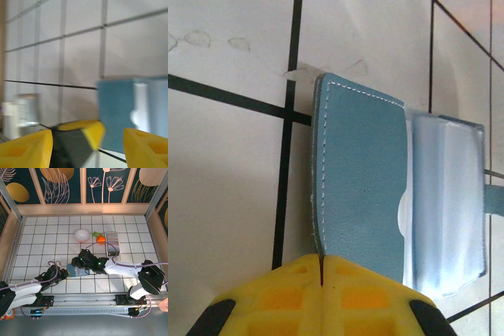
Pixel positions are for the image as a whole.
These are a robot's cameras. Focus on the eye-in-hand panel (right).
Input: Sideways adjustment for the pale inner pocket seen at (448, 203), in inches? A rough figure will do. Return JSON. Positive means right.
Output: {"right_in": 3}
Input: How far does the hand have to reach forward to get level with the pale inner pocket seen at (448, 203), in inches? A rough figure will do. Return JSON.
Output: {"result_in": 2}
